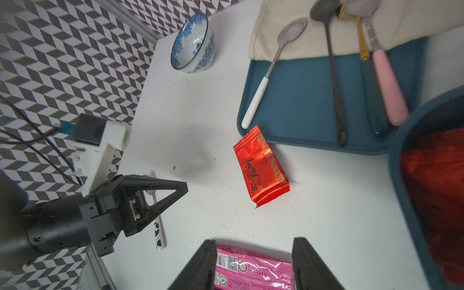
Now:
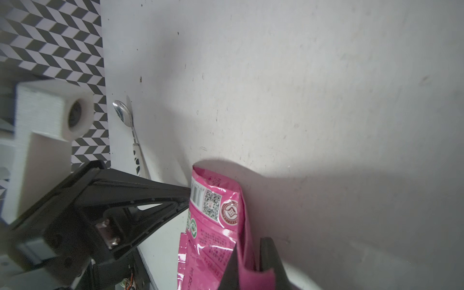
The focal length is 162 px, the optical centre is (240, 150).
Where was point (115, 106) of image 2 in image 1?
hidden
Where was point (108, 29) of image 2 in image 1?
[139, 119]
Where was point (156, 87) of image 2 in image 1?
[187, 179]
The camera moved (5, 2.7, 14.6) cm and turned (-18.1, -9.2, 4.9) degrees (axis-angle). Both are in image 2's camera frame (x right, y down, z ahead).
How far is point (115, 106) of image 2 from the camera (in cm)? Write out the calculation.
In image 1: hidden, so can't triangulate
Depth by eye ≈ 28.8 cm
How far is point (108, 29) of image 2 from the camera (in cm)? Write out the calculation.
In image 1: (139, 119)
Lens distortion: small, but non-square pixels can throw off triangulation
Depth by eye ≈ 37.9 cm
